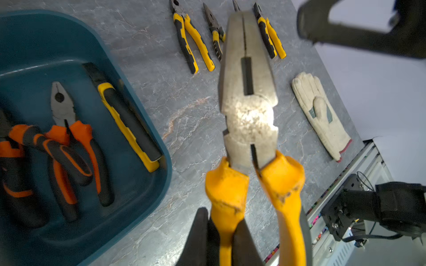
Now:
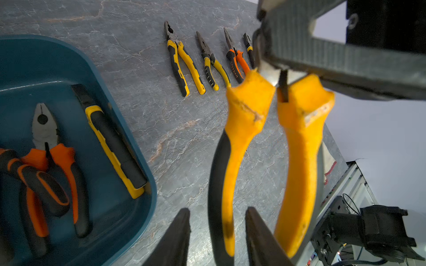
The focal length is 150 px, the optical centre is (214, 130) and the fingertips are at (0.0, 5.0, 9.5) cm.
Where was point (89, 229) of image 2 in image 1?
[111, 199]
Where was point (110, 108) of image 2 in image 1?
[122, 85]
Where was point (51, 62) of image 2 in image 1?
[61, 40]
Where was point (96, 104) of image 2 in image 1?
[108, 81]
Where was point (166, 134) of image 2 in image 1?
[177, 112]
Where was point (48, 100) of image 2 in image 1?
[62, 79]
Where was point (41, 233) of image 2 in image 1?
[70, 201]
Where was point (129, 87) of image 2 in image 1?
[137, 65]
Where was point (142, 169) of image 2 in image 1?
[157, 143]
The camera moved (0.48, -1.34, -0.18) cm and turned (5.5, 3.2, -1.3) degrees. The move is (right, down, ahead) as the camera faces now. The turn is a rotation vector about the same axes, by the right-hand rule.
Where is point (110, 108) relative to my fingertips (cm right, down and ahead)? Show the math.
In image 1: (122, 85)
Lens distortion: small, but non-square pixels can throw off triangulation
Depth: about 18.8 cm
Right of the camera: about -13.1 cm
Down from the camera: about -2.6 cm
Offset = (right, down, depth) - fingertips = (-13.1, -2.6, 18.8) - (0.0, 5.0, 9.5) = (-13.1, -7.6, 9.3) cm
Between the fingers? no
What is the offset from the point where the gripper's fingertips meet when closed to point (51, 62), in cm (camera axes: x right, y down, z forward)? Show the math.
In image 1: (61, 40)
Lens distortion: small
Without the rotation = (61, 40) rotated by (-5.5, -3.2, 1.3) degrees = (54, 51)
Shift in y = 51 - 62 = -11 px
Pixels from centre = 51 - 130 = -79 px
Depth = (focal length * move down - pixels from centre * move ahead) / shift = (150 * (-1.34) - (-79) * (-0.18)) / (-11) = (-201 - 14.22) / (-11) = -215.22 / (-11) = 19.6 cm
Right of the camera: about -21.5 cm
Down from the camera: about -8.4 cm
Offset = (right, down, depth) - fingertips = (-21.5, -8.4, 19.6) - (0.0, 5.0, 9.5) = (-21.5, -13.4, 10.1) cm
Between the fingers? no
